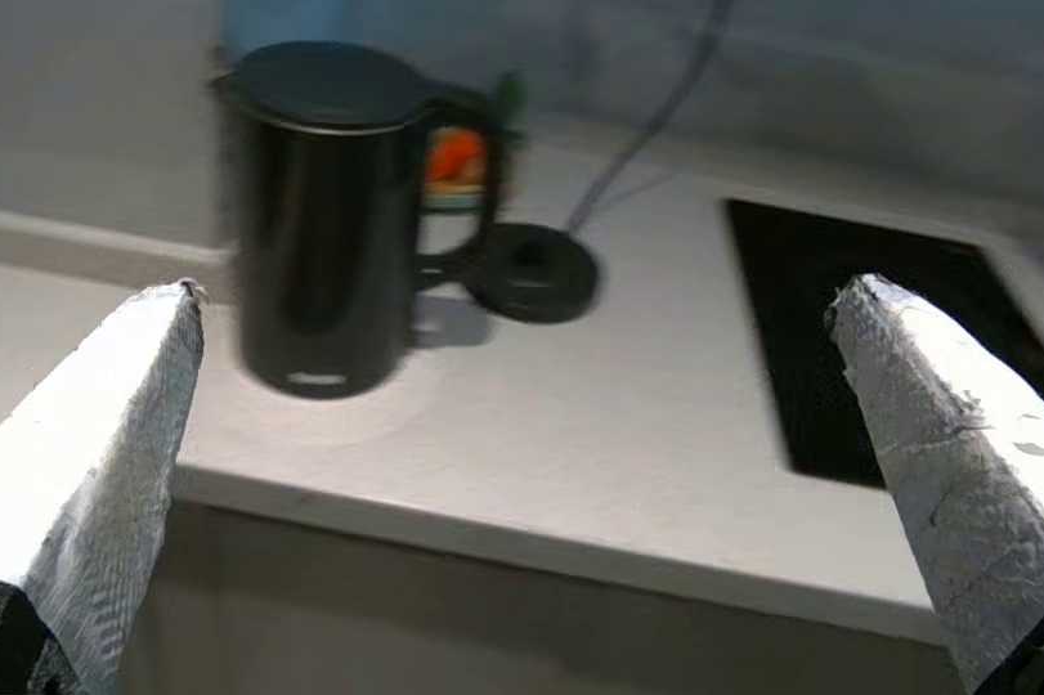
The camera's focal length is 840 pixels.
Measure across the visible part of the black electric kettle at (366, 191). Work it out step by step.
Physical size ≈ 24.2 cm
Opposite edges: (352, 46), (386, 376)
Size in the image = √((386 - 352)² + (376 - 46)²) = 332 px
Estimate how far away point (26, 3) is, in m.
0.531
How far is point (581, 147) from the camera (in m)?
0.983
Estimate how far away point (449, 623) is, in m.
0.643
